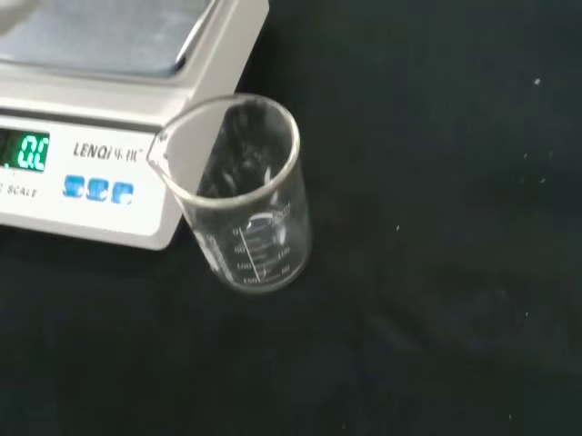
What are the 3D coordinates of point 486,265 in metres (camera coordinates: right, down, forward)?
(0.109, 0.027, 0.315)

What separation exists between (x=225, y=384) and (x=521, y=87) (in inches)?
10.91

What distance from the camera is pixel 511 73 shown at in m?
0.393

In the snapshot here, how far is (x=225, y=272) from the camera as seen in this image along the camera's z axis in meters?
0.307

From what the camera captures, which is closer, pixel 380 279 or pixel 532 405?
pixel 532 405

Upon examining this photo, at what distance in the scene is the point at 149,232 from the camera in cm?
32.1

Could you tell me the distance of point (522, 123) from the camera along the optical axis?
36.8 centimetres

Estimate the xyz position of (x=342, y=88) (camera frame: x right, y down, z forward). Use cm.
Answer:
(3.5, -9.5, 40.3)

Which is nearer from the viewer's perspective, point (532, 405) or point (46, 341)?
point (532, 405)

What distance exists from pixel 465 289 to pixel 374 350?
62 millimetres

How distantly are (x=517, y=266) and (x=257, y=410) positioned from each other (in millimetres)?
163

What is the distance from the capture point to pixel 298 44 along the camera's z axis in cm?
43.2

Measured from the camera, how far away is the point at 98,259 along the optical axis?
0.344 meters

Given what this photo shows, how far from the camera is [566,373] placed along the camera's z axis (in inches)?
11.00

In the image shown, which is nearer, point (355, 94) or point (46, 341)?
point (46, 341)

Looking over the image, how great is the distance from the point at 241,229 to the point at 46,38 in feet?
0.654

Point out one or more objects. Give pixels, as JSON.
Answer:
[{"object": "beaker", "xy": [240, 193]}]

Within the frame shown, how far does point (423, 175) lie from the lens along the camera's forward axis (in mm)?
353
